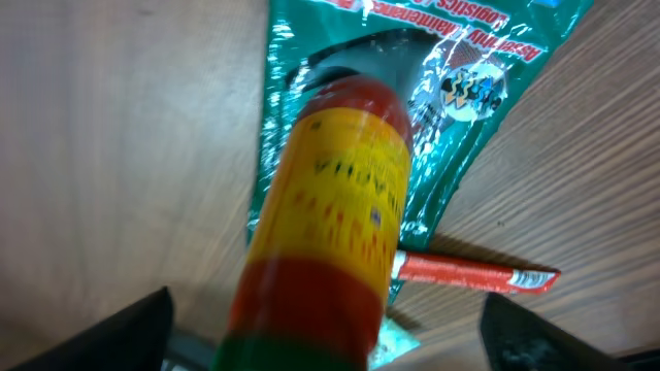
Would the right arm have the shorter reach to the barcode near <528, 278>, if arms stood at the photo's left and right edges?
Yes.

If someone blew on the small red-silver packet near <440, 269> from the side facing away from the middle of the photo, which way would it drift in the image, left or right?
Left.

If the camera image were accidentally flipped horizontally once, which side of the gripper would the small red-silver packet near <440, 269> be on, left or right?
Left.

